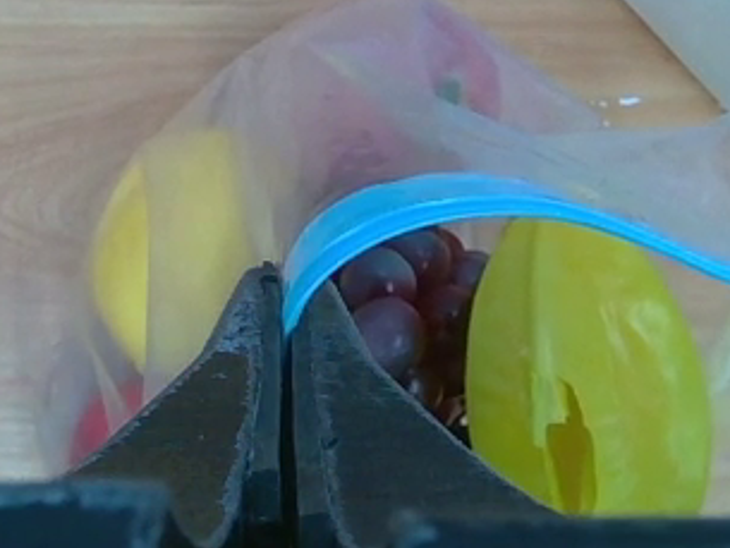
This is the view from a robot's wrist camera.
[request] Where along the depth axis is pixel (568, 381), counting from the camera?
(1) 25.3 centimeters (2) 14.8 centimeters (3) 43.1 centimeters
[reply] 1
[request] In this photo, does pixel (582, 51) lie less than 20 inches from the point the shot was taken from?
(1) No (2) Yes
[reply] 2
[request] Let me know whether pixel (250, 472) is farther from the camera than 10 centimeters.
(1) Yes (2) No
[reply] 2
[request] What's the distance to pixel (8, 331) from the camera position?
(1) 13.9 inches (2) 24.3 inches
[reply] 1
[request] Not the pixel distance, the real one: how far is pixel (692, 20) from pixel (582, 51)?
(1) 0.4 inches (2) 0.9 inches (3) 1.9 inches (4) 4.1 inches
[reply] 3
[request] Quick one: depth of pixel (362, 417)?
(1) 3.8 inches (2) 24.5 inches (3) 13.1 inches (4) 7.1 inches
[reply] 1
